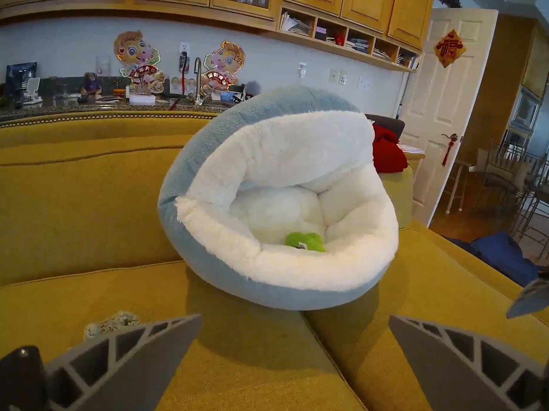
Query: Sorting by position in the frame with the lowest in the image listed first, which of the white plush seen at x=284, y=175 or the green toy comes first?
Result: the green toy
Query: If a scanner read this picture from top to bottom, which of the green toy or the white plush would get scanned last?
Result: the green toy
